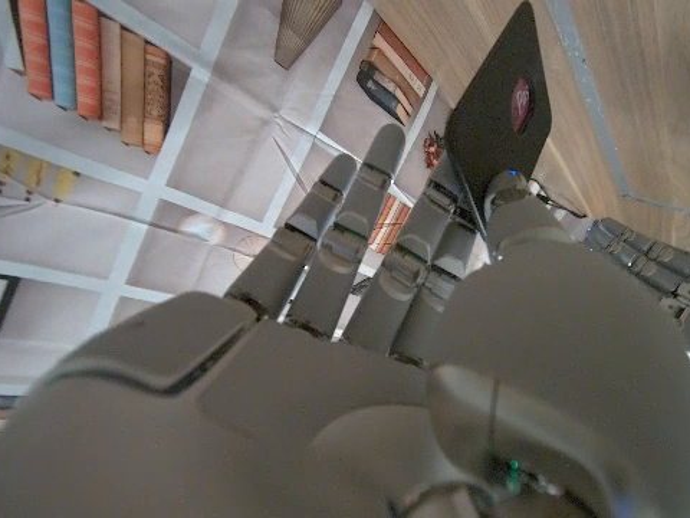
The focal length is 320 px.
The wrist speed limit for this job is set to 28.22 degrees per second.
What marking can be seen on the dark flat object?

It has a dark red, rounded emblem with lighter marks on it.

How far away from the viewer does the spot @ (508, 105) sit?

0.121 m

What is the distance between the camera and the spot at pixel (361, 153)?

0.539 m

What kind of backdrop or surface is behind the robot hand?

Behind the hand is a creased sheet printed with pale shelves and books, next to a wood-grain surface.

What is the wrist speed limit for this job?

The wrist speed limit is 28.22 degrees per second.

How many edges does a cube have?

Twelve edges

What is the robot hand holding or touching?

It is holding a thin, dark, flat object between its thumb and fingers.

